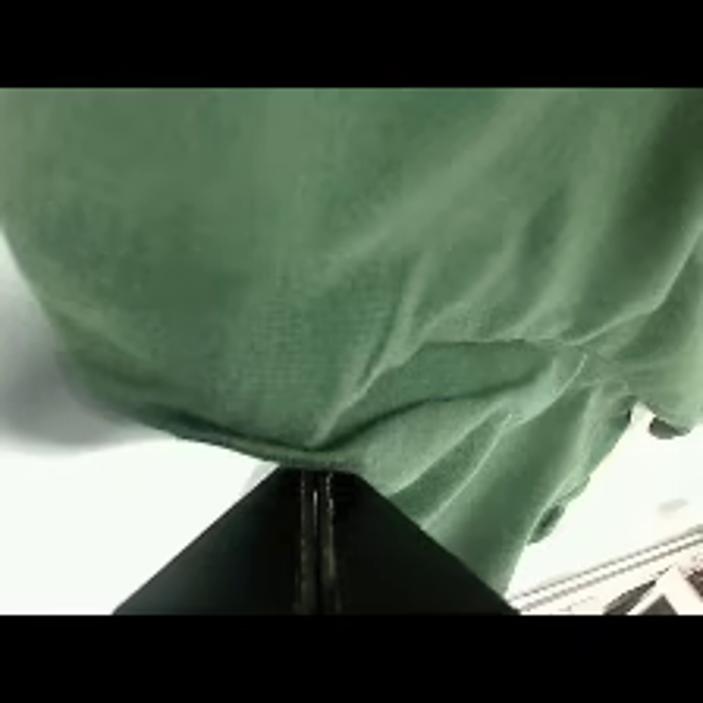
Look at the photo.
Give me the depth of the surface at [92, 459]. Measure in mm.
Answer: Approx. 142 mm
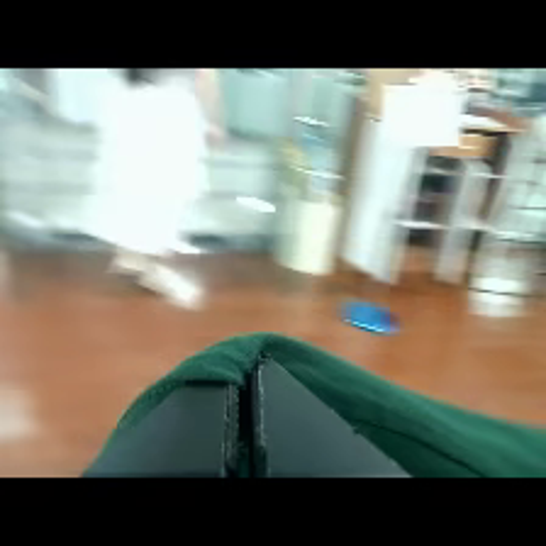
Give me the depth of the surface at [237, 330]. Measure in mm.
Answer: Approx. 2237 mm
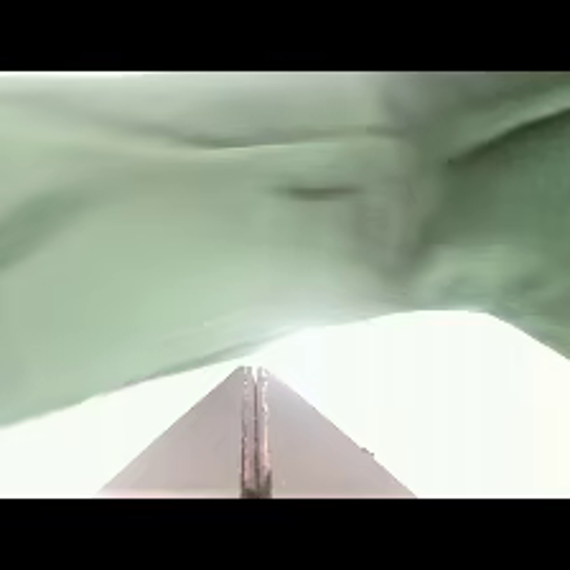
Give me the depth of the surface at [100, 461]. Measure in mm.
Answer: Approx. 326 mm
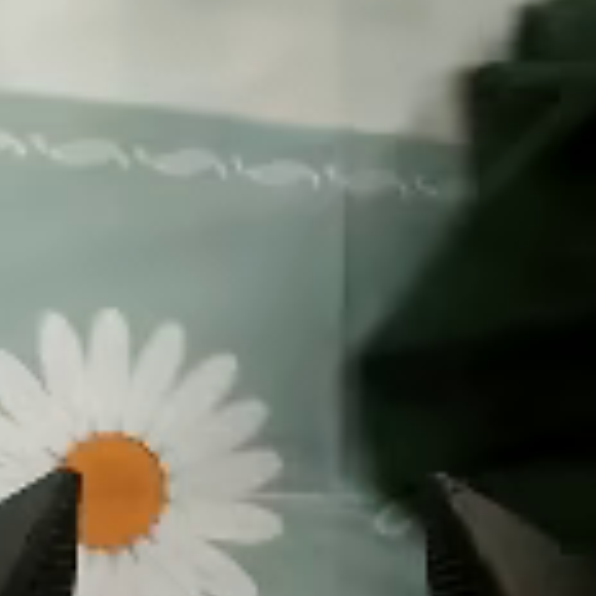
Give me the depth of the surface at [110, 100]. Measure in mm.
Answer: Approx. 413 mm
